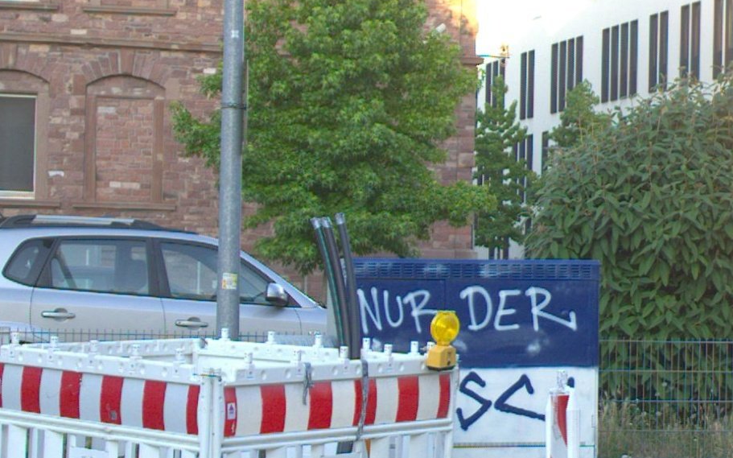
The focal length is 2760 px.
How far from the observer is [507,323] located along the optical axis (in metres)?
17.7

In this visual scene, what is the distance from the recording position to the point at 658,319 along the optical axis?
66.3ft

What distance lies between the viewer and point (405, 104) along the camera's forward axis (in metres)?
46.8

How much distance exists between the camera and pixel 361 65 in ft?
152

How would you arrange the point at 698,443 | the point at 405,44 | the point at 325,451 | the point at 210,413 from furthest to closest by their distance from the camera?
the point at 405,44 → the point at 698,443 → the point at 325,451 → the point at 210,413

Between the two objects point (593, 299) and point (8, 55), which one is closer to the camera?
point (593, 299)

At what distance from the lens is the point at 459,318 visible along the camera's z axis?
50.3 feet

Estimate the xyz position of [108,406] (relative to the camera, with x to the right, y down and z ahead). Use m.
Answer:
(-1.38, 0.94, 14.79)

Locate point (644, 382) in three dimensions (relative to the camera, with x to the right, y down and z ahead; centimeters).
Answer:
(205, 112, 2027)

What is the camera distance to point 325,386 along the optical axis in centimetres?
1455

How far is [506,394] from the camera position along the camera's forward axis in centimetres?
1763

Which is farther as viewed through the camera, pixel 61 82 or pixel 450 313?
pixel 61 82

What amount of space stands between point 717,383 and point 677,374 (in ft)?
1.51

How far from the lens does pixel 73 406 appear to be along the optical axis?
1508cm

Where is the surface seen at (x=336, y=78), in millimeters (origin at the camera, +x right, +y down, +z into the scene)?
(-509, -2554, 47379)

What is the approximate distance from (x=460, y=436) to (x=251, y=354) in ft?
6.39

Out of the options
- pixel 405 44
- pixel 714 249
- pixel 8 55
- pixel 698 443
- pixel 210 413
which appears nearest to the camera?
pixel 210 413

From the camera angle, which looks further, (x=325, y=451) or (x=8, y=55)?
(x=8, y=55)

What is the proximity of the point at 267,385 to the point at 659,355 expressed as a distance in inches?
262

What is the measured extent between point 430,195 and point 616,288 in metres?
29.7

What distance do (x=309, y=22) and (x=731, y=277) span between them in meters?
28.0

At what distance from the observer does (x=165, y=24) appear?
5446 cm

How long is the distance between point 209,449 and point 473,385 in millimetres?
2001
